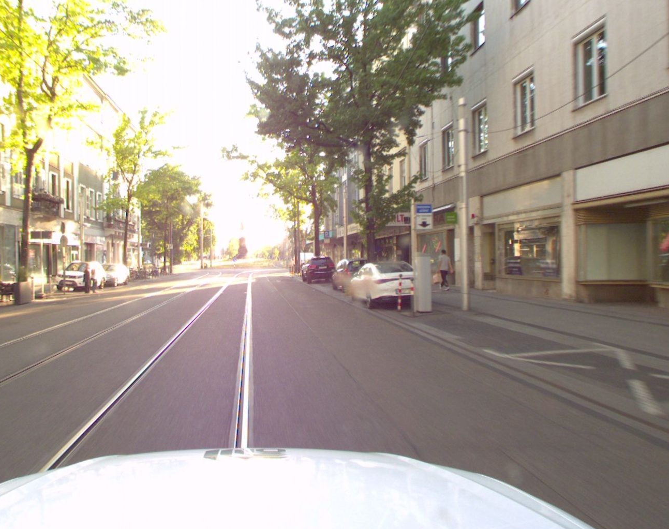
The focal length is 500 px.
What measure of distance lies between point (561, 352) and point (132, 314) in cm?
1055

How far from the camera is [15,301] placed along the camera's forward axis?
666 inches

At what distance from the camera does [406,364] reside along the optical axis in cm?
773

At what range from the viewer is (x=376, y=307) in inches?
668

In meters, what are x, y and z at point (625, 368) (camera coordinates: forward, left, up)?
(7.78, -3.82, -1.39)

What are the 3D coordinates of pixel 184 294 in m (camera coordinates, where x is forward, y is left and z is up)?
(22.26, 7.03, -1.37)

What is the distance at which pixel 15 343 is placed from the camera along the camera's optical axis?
8429 mm

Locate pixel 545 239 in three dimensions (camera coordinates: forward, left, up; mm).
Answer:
(22102, -8060, 977)

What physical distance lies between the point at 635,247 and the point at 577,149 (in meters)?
3.29

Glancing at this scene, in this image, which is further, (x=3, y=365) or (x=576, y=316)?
(x=576, y=316)

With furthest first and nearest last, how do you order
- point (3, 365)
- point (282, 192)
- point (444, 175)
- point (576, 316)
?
point (282, 192)
point (444, 175)
point (576, 316)
point (3, 365)

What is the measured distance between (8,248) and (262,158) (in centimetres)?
1995

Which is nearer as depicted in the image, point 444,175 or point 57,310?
point 57,310

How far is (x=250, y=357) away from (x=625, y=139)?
11.2 metres

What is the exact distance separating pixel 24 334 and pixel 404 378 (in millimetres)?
7903

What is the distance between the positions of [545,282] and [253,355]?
12.3 m

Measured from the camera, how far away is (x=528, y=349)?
934 cm

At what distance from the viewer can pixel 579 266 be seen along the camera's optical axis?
15846mm

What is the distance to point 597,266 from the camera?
16.0 meters

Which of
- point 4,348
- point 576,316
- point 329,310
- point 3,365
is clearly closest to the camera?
point 3,365

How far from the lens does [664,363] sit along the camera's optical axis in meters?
8.11

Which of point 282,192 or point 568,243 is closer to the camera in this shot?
point 568,243

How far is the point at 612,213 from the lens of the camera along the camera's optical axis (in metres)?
15.6
